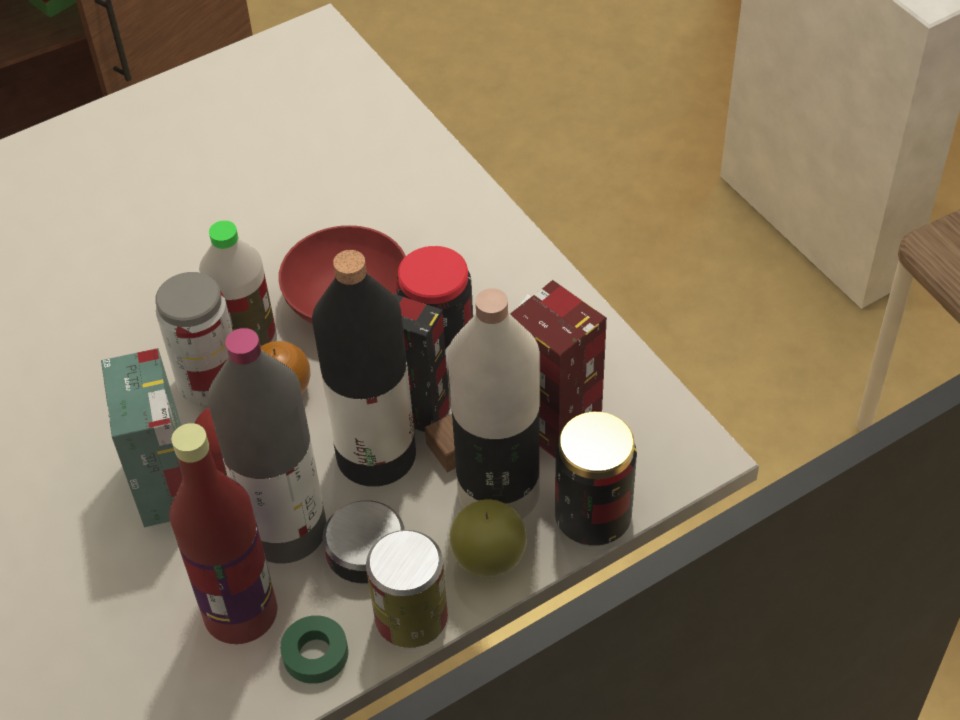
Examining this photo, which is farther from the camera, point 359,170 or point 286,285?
point 359,170

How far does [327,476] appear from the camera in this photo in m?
1.705

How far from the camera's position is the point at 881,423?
1.122 m

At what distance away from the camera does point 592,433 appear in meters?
1.563

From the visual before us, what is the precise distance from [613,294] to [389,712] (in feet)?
6.661

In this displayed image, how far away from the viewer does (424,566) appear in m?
1.502

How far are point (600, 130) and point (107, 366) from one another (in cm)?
183.4

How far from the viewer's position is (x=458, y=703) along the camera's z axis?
1.000m

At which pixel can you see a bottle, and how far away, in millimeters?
(240,281), 1710 millimeters

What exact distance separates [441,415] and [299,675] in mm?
343

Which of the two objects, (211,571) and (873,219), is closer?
(211,571)

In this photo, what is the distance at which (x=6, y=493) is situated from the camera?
1.704 meters

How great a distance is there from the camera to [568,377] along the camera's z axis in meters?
1.609

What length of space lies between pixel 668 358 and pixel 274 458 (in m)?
1.477

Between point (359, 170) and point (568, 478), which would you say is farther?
point (359, 170)

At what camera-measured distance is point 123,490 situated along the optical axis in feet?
5.584

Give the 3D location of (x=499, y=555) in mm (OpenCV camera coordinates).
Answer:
(20, 196, 1571)

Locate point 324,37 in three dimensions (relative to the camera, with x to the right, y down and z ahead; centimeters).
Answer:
(-21.5, -44.6, 217.0)
